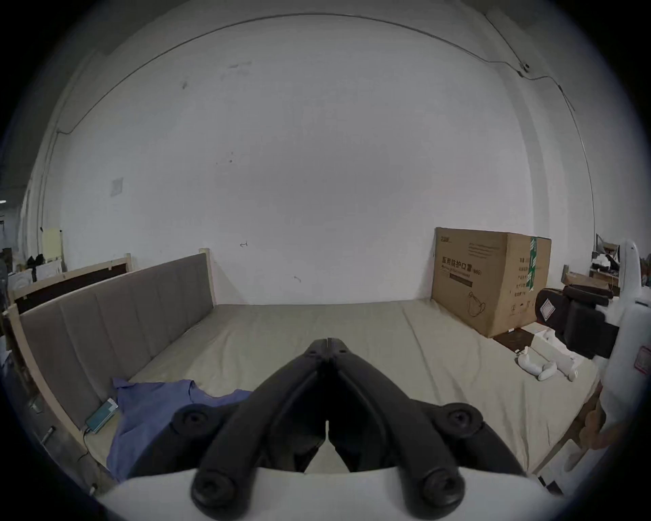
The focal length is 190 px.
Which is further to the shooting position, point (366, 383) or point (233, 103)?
point (233, 103)

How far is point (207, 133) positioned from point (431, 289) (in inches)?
75.31

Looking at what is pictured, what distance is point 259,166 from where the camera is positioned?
1.05 metres

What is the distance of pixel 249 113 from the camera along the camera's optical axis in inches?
38.08

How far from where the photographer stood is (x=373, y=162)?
1077 mm

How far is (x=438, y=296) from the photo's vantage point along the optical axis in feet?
3.73

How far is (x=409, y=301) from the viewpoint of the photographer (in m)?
1.20

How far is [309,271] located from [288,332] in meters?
0.43

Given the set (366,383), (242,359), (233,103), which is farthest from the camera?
(233,103)

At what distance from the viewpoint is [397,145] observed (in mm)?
1056

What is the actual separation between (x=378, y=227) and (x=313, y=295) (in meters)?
0.59

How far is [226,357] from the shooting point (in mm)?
619

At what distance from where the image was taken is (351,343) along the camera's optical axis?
75.3cm

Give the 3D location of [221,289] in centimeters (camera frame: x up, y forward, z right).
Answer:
(-18.5, 115.9, -69.4)

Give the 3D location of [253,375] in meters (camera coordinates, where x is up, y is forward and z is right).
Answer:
(-0.380, 0.544, -0.240)

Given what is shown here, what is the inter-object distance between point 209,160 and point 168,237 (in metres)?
0.62

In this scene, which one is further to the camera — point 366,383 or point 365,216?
point 365,216

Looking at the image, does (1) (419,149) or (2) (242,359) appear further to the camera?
(1) (419,149)

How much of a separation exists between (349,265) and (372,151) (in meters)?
0.73

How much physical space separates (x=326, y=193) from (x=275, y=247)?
17.66 inches

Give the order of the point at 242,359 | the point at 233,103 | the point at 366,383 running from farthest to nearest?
the point at 233,103
the point at 242,359
the point at 366,383

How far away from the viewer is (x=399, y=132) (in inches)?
40.85

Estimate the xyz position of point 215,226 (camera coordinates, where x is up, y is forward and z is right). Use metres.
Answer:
(0.225, 1.091, -0.704)
